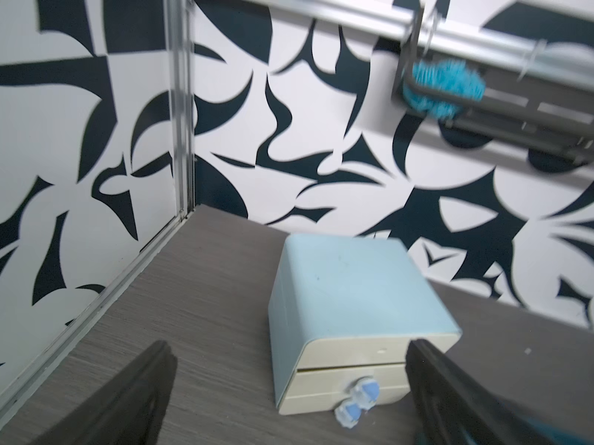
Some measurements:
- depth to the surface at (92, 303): 37 centimeters
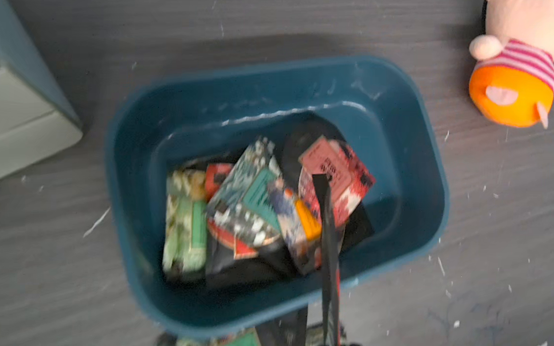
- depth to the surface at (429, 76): 36 centimeters
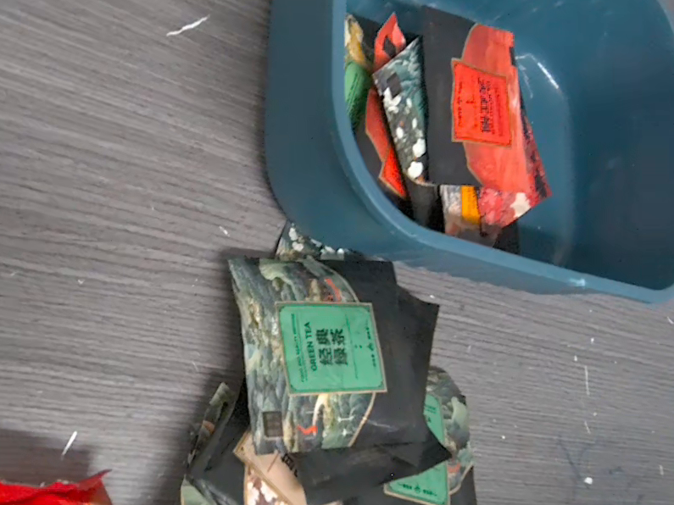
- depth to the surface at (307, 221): 26 centimeters
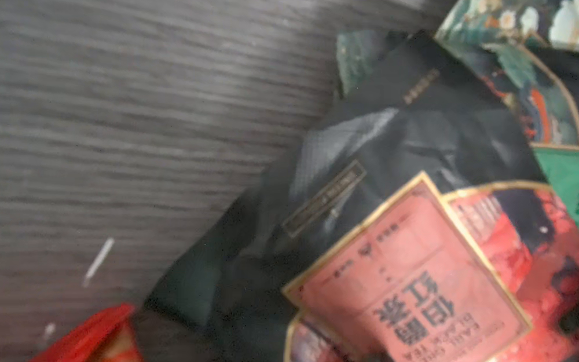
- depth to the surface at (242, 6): 8 centimeters
